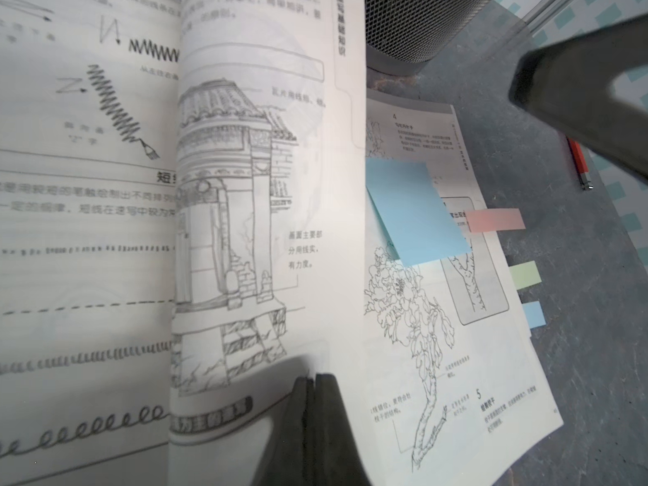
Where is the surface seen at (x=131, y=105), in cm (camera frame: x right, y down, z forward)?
(-8.1, -5.4, 11.2)

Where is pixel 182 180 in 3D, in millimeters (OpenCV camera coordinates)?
(-47, -20, 90)

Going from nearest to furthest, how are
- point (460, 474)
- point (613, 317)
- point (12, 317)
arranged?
point (12, 317)
point (460, 474)
point (613, 317)

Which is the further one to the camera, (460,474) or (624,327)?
(624,327)

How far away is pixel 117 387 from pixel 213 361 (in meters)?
0.04

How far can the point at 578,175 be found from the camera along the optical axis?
45.3 cm

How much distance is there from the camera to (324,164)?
111 mm

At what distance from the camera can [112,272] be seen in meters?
0.10

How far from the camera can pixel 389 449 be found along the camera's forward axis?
0.14 m

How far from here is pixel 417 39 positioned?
240mm

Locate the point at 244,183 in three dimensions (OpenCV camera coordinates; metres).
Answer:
(-0.027, -0.019, 0.093)

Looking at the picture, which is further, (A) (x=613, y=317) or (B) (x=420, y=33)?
(A) (x=613, y=317)

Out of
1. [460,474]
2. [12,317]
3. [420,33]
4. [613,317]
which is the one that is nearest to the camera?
[12,317]

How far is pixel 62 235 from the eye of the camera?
0.09 metres

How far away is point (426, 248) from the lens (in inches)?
7.88

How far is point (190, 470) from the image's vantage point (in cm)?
7.9

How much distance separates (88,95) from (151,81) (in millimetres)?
25

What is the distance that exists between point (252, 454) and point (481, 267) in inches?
8.45

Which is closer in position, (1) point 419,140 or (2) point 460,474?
(2) point 460,474

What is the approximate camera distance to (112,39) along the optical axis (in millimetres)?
112

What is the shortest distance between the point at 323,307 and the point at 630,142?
0.10 m

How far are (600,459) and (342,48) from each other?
1.184 ft

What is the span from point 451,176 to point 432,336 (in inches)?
6.01
